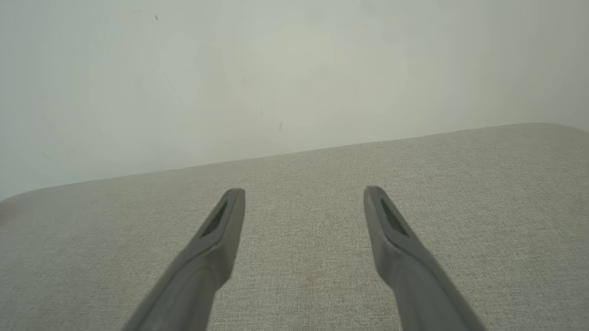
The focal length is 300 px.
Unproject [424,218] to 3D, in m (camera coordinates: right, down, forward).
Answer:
(0.123, 0.050, 0.267)

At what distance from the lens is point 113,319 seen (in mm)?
239

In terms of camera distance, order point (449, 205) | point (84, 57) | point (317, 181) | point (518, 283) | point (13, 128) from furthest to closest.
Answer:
point (13, 128), point (84, 57), point (317, 181), point (449, 205), point (518, 283)

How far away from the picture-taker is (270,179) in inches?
15.64

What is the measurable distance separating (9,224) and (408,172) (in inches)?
22.59

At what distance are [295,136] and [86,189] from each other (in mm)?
397

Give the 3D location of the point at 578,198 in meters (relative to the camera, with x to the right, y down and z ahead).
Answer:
(0.271, 0.030, 0.255)

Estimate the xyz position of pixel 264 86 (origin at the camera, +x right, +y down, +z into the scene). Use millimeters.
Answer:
(-60, -160, 624)

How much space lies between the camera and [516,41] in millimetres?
526

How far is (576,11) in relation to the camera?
1.616ft

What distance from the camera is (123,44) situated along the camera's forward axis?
627mm

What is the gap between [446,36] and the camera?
542mm

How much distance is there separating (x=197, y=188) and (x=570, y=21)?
0.702 metres

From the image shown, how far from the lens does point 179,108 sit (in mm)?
666

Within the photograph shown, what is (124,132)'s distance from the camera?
709mm

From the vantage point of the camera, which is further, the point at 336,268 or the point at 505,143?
the point at 505,143

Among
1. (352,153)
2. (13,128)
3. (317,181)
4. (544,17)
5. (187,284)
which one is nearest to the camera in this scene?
(187,284)

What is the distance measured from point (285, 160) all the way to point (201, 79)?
30.0 cm

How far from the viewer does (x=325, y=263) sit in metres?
0.243

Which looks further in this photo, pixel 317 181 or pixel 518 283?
pixel 317 181

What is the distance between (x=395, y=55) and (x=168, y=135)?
514 mm

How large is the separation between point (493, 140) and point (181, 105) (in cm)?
59.1

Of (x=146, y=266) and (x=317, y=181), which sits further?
(x=317, y=181)
